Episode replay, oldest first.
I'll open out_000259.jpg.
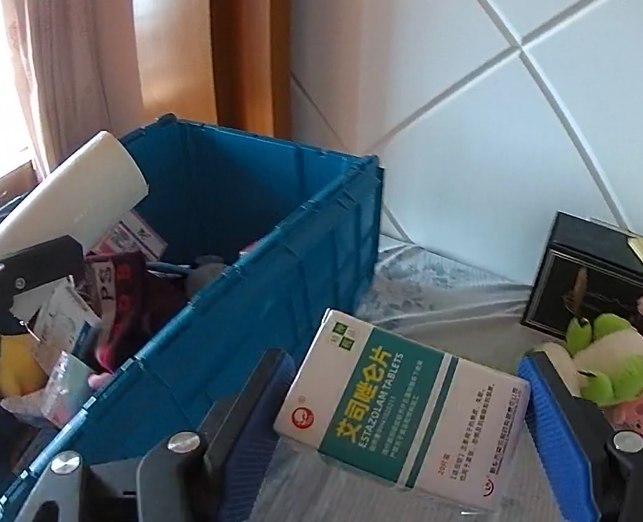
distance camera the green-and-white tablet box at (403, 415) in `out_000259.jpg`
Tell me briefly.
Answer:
Its depth is about 96 mm.
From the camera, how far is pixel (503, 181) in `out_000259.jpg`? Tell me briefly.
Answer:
Pixel (503, 181) in `out_000259.jpg` sits about 713 mm away.
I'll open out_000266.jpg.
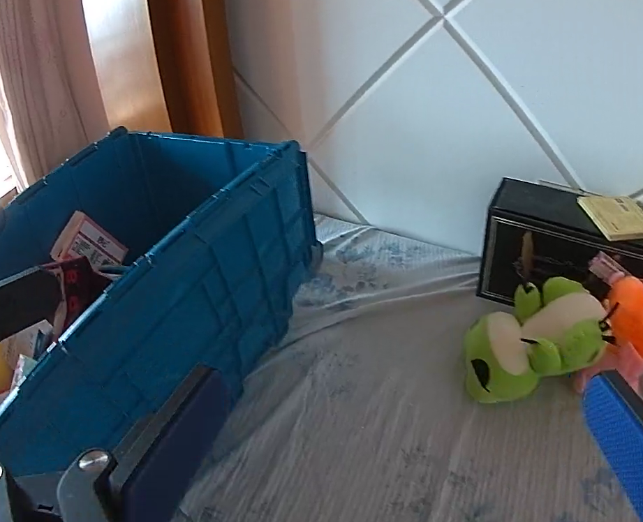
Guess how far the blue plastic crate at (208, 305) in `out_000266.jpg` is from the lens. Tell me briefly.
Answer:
The camera is 441 mm from the blue plastic crate at (208, 305) in `out_000266.jpg`.
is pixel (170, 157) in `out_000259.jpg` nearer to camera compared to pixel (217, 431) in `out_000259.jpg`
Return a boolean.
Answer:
false
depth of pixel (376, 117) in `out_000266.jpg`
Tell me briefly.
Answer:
About 769 mm.
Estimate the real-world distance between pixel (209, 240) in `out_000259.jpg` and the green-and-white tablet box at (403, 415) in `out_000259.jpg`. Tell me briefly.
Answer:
They're about 743 mm apart.
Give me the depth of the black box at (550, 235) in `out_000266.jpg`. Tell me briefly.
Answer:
Its depth is about 556 mm.
